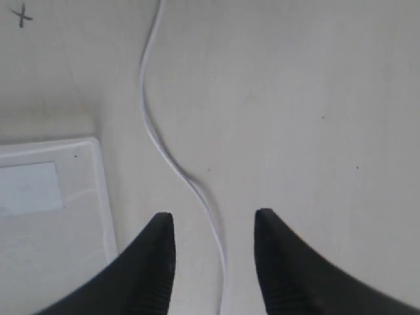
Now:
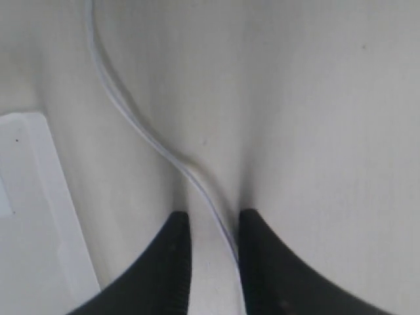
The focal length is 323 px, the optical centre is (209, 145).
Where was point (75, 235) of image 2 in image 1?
[107, 227]
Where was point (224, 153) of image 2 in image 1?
[220, 178]
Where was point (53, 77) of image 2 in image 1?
[108, 114]
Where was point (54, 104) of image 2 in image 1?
[106, 134]
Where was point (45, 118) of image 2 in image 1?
[98, 143]
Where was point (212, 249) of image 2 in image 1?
[204, 245]
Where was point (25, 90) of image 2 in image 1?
[87, 122]
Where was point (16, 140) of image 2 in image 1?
[75, 156]
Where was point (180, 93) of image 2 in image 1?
[195, 134]
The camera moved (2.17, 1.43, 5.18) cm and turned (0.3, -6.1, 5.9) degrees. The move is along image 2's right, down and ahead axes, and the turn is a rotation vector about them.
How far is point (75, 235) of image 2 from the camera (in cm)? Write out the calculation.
Match in image 1: (107, 227)
Lens distortion: small
Corrected for the turn = (107, 227) rotated by (-0.3, 6.1, -5.9) degrees = (152, 235)
Shift in x = 152 - 75 = 77 px
Pixels from centre = 152 - 209 = -57 px
Depth = (focal length × move right - pixels from centre × move ahead) / shift = (323 × 2.17 - (-57) × 5.18) / 77 = (700.91 - (-295.26)) / 77 = 996.17 / 77 = 12.9 cm
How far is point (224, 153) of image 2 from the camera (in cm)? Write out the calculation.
Match in image 1: (220, 178)
Lens distortion: small
Corrected for the turn = (220, 178) rotated by (-0.3, 6.1, -5.9) degrees = (258, 177)
Shift in x = 258 - 224 = 34 px
Pixels from centre = 258 - 209 = 49 px
Depth = (focal length × move right - pixels from centre × move ahead) / shift = (323 × 2.17 - 49 × 5.18) / 34 = (700.91 - 253.82) / 34 = 447.09 / 34 = 13.1 cm
